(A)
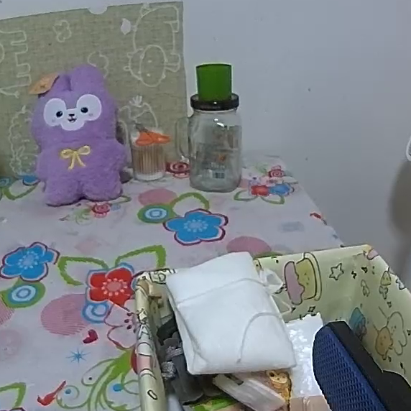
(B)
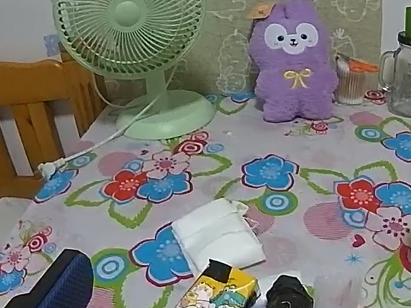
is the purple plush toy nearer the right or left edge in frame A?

left

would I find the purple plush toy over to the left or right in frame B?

right

